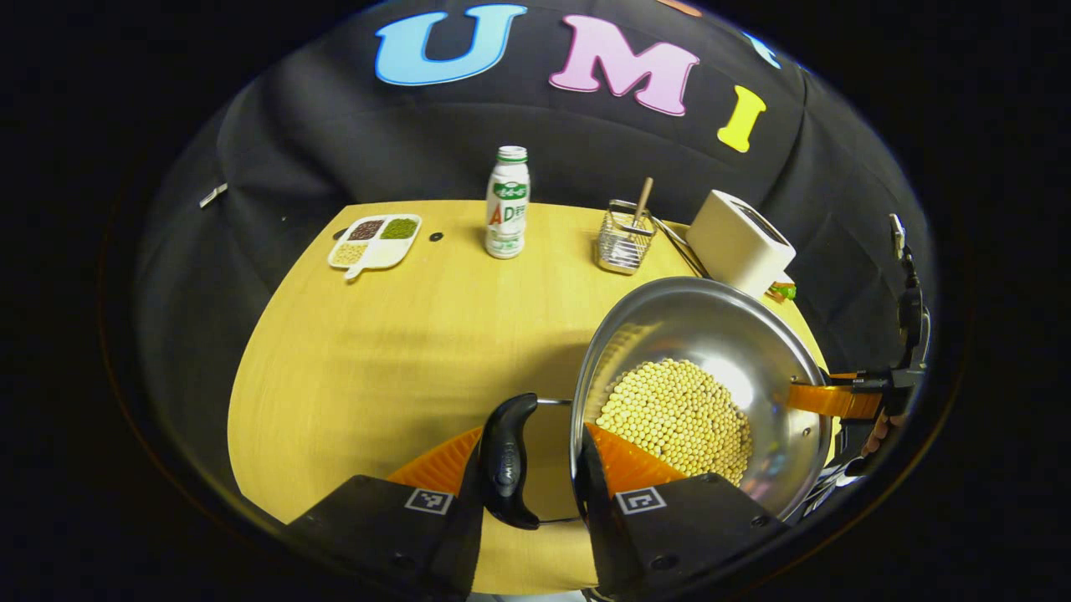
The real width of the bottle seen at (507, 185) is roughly 2.3 inches.
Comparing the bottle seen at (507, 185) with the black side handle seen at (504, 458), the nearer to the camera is the black side handle.
